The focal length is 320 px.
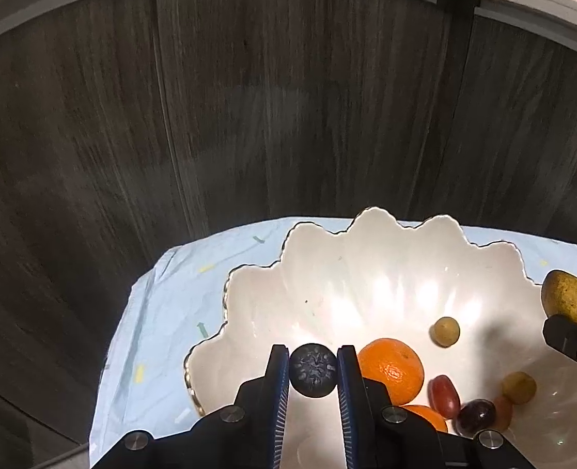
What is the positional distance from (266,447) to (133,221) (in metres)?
0.305

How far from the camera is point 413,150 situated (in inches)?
21.07

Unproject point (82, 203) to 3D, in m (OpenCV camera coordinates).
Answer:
(-0.205, -0.037, 0.267)

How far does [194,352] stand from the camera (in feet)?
0.487

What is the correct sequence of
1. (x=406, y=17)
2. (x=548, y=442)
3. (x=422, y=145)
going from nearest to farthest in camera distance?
(x=548, y=442) < (x=406, y=17) < (x=422, y=145)

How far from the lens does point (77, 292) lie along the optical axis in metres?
0.309

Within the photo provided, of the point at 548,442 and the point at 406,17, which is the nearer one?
the point at 548,442

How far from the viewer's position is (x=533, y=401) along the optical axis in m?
0.163

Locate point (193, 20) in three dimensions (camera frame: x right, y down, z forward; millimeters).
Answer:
(-89, -197, 233)

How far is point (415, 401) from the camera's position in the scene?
186 mm

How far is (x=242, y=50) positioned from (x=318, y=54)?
9.6 cm

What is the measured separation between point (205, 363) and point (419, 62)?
0.490 m

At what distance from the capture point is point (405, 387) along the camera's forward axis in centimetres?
16.4

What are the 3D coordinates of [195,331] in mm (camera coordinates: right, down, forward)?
(-74, 74, 234)

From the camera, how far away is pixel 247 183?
380mm

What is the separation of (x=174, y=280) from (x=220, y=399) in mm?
148

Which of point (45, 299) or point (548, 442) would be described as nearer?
point (548, 442)

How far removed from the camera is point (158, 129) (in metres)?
0.279

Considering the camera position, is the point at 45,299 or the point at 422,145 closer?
the point at 45,299

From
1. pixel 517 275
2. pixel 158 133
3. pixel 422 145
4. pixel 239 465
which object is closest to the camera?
pixel 239 465

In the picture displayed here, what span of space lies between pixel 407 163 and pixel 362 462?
1.839 feet

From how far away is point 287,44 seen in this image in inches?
11.73

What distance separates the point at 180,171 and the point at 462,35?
1.531 ft
